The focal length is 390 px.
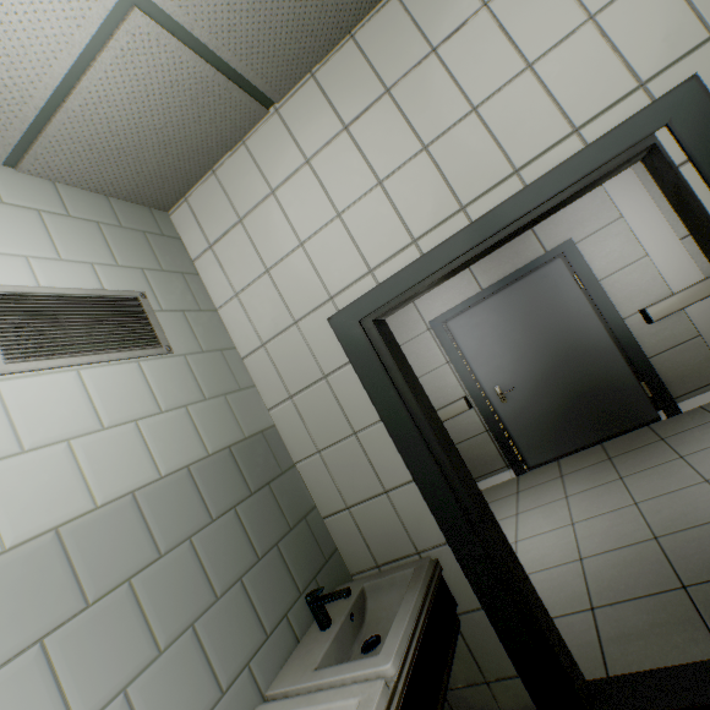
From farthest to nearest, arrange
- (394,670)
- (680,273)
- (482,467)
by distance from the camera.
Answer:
(482,467) > (680,273) > (394,670)

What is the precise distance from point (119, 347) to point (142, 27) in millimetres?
1195

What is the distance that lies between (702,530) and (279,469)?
2650 mm

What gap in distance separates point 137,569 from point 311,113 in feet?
6.85

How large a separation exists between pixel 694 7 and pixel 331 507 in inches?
102

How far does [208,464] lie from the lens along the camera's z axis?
69.3 inches

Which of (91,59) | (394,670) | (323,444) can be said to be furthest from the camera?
(323,444)

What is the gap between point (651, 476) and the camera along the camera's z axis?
326 centimetres

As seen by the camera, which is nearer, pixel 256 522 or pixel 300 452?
pixel 256 522

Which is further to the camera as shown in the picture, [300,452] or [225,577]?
[300,452]

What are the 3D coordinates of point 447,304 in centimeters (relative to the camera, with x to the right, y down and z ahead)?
(118, -65, 492)

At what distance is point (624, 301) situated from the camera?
13.6ft

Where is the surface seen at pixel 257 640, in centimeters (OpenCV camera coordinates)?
(-37, 110, 155)

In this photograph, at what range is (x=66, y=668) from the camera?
1092 mm

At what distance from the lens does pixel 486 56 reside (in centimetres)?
161

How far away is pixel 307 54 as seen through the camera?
183 centimetres

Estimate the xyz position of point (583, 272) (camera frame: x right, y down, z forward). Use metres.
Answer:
(2.54, -0.92, 4.26)

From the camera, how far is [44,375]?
4.58ft

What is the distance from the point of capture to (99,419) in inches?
58.0

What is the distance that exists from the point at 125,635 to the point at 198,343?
1.25 m

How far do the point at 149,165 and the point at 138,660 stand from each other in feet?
6.79

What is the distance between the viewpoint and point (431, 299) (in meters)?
4.99

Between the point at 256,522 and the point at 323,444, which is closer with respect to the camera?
the point at 256,522
